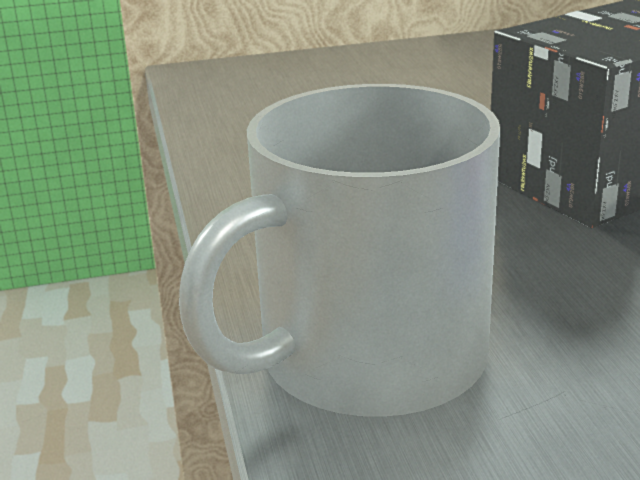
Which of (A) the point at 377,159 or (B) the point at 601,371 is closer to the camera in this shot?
(B) the point at 601,371

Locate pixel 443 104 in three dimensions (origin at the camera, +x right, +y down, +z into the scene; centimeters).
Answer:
(4.3, -4.7, 34.0)

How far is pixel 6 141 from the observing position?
1681mm

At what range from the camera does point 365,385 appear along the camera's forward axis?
314 mm

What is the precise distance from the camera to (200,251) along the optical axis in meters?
0.28

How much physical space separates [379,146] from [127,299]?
4.787 feet

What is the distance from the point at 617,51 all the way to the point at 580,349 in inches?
5.40

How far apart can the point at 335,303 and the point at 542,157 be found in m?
0.18

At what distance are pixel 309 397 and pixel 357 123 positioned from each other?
0.10 m

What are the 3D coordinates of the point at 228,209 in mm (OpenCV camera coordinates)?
(-27, -9, 289)

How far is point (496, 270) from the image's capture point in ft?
1.31

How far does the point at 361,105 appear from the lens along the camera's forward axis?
0.35 meters

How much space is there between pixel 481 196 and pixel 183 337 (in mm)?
496

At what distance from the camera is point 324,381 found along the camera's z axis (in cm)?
31.8

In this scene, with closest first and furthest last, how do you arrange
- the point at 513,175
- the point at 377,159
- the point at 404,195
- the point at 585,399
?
1. the point at 404,195
2. the point at 585,399
3. the point at 377,159
4. the point at 513,175

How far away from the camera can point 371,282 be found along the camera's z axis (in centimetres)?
29.6

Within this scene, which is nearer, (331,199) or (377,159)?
(331,199)

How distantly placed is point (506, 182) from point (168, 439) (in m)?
1.04

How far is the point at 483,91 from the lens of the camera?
1.934 feet

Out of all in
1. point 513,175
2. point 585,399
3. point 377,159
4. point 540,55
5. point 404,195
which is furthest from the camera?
point 513,175

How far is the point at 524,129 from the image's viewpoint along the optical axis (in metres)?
0.45

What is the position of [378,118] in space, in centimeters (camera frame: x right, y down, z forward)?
(2.1, -4.4, 35.3)

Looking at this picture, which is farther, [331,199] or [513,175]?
[513,175]
